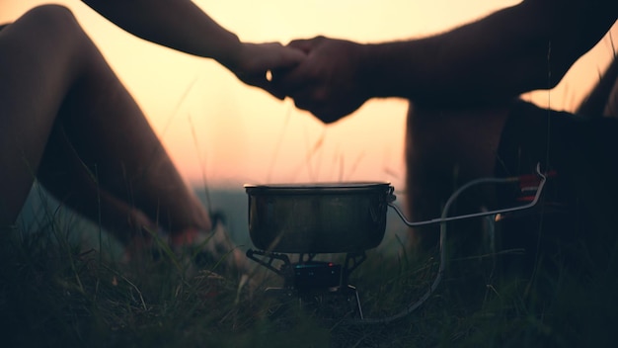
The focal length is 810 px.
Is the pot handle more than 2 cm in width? Yes
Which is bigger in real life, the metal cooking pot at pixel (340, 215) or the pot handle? The metal cooking pot
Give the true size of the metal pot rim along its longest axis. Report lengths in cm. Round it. 15 cm
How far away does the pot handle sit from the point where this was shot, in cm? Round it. 85 cm
